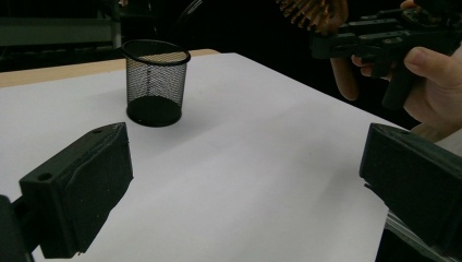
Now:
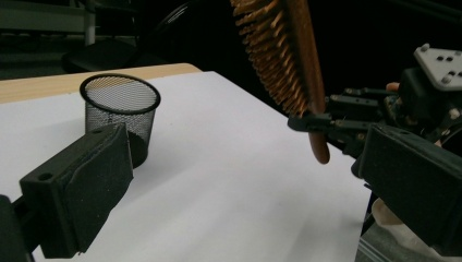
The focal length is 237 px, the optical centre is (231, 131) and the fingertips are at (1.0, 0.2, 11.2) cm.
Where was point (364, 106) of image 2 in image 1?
[383, 23]
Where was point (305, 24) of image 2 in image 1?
out of view
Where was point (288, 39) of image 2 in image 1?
out of view
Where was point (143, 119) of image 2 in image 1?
[177, 72]
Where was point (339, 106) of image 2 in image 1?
[358, 30]
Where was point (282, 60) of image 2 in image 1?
out of view
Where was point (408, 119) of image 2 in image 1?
[430, 18]
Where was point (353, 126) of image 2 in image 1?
[378, 36]
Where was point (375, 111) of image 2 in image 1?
[395, 26]
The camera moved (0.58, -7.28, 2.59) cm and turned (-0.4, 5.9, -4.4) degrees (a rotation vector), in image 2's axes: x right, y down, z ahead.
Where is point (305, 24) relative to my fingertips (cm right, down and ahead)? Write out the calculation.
Same point in image 1: out of view, so can't triangulate
Depth ≈ 15.1 cm
Right of the camera = (x - centre x) · depth / focal length = (305 - 231) · 15.1 / 237 = 4.7 cm
Down from the camera = (y - centre y) · depth / focal length = (24 - 131) · 15.1 / 237 = -6.8 cm
From the fingertips = (right, down, depth) - fingertips = (4.7, -6.8, 15.1) - (1.0, 0.2, 11.2) = (3.7, -7.0, 3.9) cm
Would closing now pinch that exact spot? no
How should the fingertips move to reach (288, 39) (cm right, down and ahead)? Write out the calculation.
Same point in image 1: out of view, so can't triangulate
Depth ≈ 15.7 cm
Right of the camera = (x - centre x) · depth / focal length = (288 - 231) · 15.7 / 237 = 3.8 cm
Down from the camera = (y - centre y) · depth / focal length = (39 - 131) · 15.7 / 237 = -6.1 cm
From the fingertips = (right, down, depth) - fingertips = (3.8, -6.1, 15.7) - (1.0, 0.2, 11.2) = (2.8, -6.3, 4.5) cm
Would closing now pinch that exact spot? no
